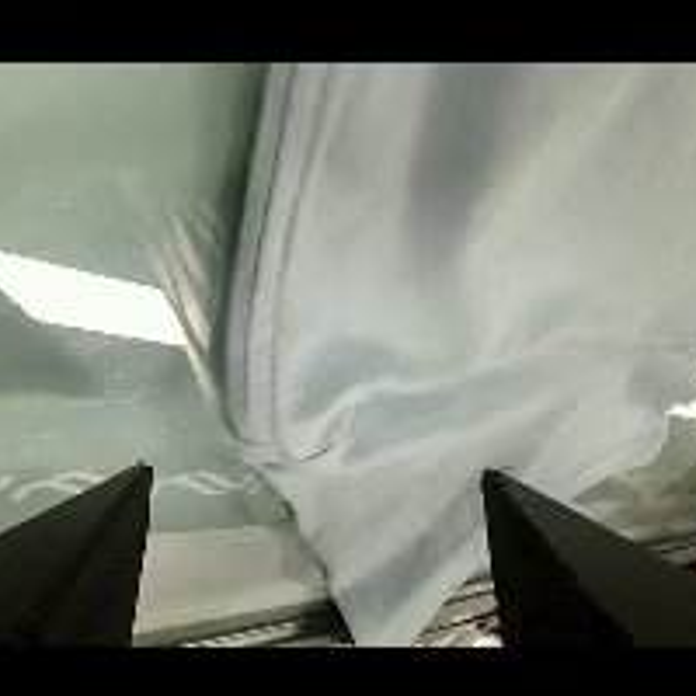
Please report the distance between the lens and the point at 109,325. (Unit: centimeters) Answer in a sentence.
From the viewpoint of this photo, the point at 109,325 is 16 cm away.
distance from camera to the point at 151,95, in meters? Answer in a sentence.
The depth of the point at 151,95 is 0.14 m.
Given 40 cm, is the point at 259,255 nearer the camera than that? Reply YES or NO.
YES
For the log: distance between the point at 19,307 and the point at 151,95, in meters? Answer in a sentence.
The direct distance between the point at 19,307 and the point at 151,95 works out to 0.05 m.
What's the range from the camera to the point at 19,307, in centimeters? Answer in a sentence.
The point at 19,307 sits 15 cm from the camera.
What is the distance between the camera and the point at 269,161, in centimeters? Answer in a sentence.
The point at 269,161 lies at roughly 16 cm from the camera.
